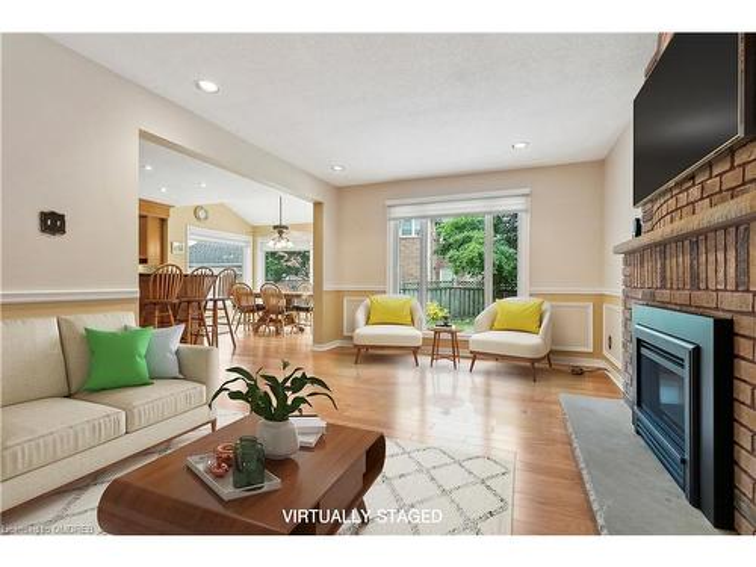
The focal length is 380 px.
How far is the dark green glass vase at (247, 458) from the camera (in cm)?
118.6
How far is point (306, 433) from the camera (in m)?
1.560
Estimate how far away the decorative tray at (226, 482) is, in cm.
117.3
